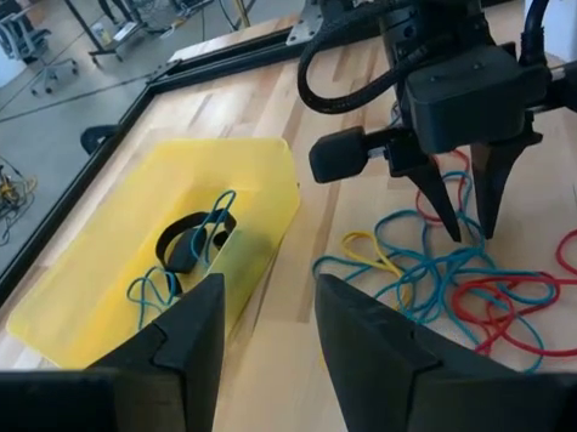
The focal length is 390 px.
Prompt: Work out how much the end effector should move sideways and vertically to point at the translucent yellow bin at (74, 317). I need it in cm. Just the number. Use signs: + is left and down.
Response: (17.7, 17.5)

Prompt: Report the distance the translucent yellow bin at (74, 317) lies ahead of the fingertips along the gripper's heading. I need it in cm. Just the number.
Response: 24.8

